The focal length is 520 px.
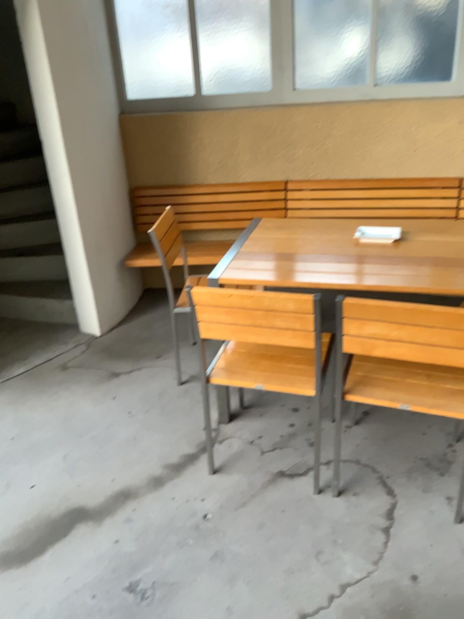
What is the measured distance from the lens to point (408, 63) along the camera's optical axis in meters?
3.23

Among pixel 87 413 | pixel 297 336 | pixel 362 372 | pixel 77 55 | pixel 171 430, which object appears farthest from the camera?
pixel 77 55

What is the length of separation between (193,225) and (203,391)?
1776 millimetres

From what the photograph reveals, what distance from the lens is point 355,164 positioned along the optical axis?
338 centimetres

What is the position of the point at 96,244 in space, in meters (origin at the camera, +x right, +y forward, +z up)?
(-0.83, 3.18, 0.36)

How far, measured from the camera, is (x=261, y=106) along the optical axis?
11.2 feet

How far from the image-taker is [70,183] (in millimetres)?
2887

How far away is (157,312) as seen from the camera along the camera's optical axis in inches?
144

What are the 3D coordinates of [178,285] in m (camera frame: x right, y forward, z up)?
(-0.27, 2.67, 0.09)

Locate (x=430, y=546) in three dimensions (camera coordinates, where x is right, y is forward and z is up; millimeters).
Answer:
(676, 1750, -826)

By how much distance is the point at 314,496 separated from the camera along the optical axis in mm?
1979

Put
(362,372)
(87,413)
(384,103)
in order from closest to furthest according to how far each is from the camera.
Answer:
(362,372) < (87,413) < (384,103)

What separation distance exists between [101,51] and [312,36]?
133 cm

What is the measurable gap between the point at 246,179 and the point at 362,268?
1.61 m

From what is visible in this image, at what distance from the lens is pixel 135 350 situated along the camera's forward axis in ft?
10.2

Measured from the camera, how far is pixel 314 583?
1646 millimetres

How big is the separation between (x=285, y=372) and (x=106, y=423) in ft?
3.29

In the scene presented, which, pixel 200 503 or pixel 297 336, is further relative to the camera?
pixel 200 503

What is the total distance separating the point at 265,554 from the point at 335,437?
684 millimetres

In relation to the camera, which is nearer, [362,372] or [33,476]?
[362,372]

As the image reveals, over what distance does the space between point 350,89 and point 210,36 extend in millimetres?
976

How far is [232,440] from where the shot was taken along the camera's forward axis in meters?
2.31
